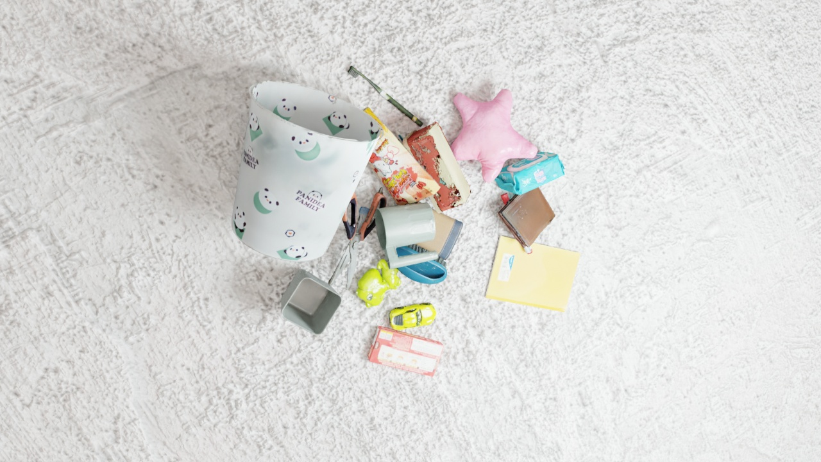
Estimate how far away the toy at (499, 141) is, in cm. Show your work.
Endpoints: (454, 96), (493, 180)
Real span ≈ 19.3 cm
Apparent span = √((493 - 454)² + (180 - 96)²) = 93 px
Focal length ≈ 590 px
Distance = focal length · real span / apparent span = 590 · 19.3 / 93 = 122.4 cm
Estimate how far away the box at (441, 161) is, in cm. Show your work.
Endpoints: (419, 129), (457, 206)
Real span ≈ 17.2 cm
Apparent span = √((457 - 419)² + (206 - 129)²) = 86 px
Distance = focal length · real span / apparent span = 590 · 17.2 / 86 = 118.0 cm
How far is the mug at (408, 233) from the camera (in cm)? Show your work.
Endpoints: (400, 205), (411, 265)
Real span ≈ 12.0 cm
Apparent span = √((411 - 400)² + (265 - 205)²) = 61 px
Distance = focal length · real span / apparent span = 590 · 12.0 / 61 = 116.1 cm
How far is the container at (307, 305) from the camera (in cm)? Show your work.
Endpoints: (286, 288), (332, 316)
Real span ≈ 10.4 cm
Apparent span = √((332 - 286)² + (316 - 288)²) = 54 px
Distance = focal length · real span / apparent span = 590 · 10.4 / 54 = 113.6 cm
